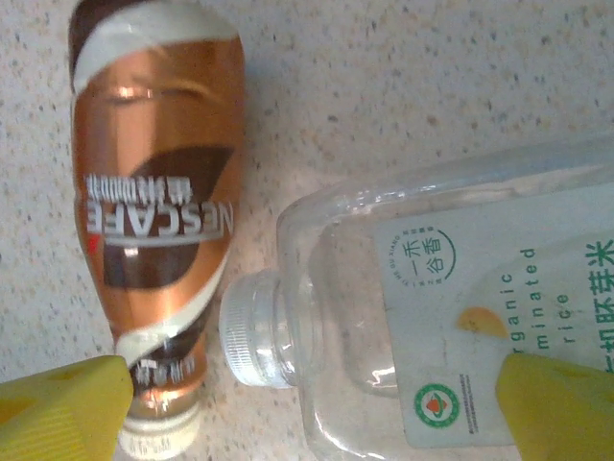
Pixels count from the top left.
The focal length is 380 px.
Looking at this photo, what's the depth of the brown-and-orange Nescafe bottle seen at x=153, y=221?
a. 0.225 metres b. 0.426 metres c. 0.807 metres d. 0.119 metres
d
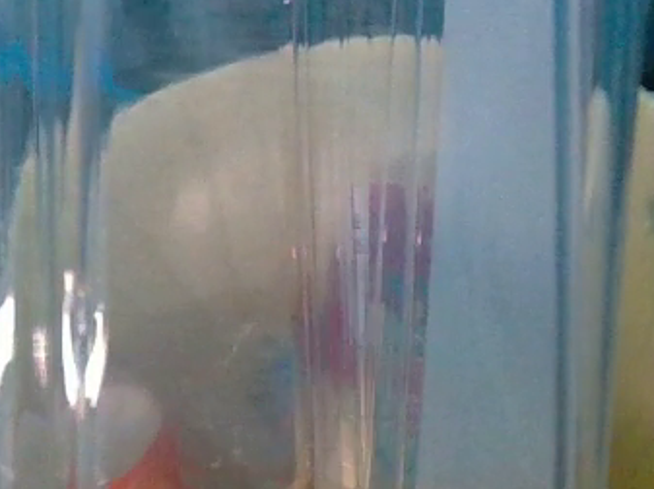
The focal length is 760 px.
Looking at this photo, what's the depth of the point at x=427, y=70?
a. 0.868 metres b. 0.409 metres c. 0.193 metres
c
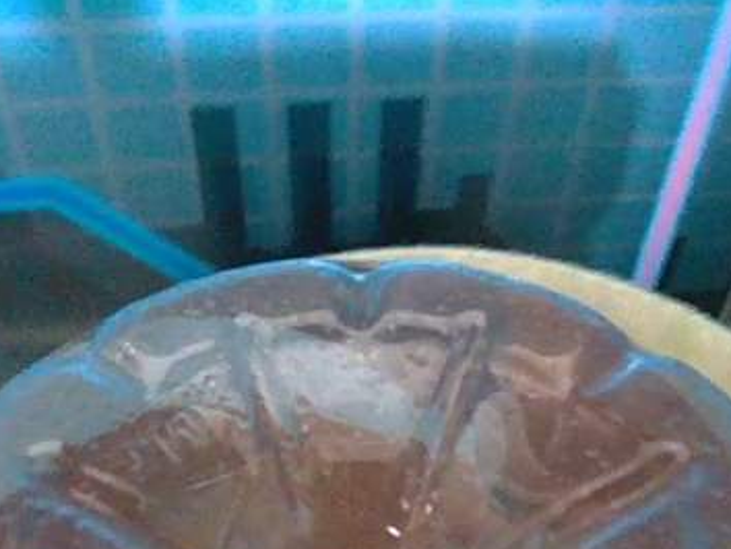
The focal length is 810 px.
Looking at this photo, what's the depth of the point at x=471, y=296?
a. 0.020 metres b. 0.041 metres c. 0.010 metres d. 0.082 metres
d
